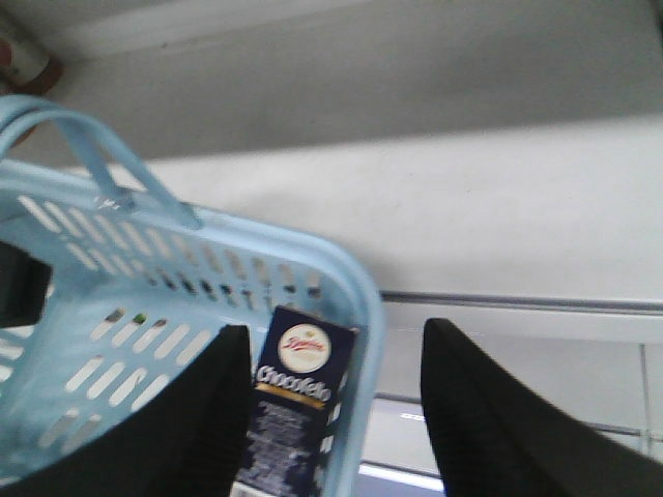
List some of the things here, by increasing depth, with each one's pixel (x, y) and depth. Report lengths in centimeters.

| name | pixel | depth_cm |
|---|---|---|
| dark chocofelo box | [301, 368] | 23.5 |
| light blue plastic basket | [144, 279] | 38.8 |
| brown glass jar | [24, 63] | 66.7 |

